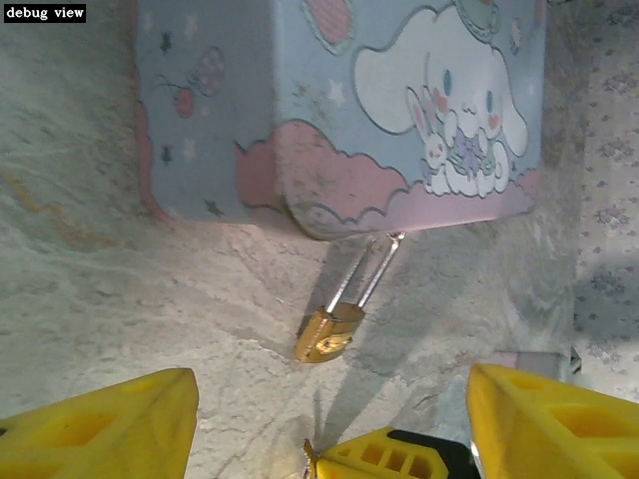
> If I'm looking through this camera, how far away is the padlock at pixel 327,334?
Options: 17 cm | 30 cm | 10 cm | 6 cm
17 cm
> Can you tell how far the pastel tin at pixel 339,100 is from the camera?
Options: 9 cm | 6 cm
9 cm
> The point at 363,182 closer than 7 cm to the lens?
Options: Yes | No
No
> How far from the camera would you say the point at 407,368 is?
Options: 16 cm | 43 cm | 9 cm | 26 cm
26 cm
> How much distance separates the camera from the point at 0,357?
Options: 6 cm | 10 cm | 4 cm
10 cm
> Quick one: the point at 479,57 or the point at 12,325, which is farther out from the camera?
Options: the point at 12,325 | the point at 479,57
the point at 479,57
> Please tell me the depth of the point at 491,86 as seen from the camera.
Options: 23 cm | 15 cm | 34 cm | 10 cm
15 cm
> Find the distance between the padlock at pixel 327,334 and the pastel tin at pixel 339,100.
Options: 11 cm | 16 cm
11 cm
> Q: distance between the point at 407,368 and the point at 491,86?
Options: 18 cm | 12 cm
18 cm
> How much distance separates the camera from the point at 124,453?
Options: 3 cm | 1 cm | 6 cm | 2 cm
6 cm
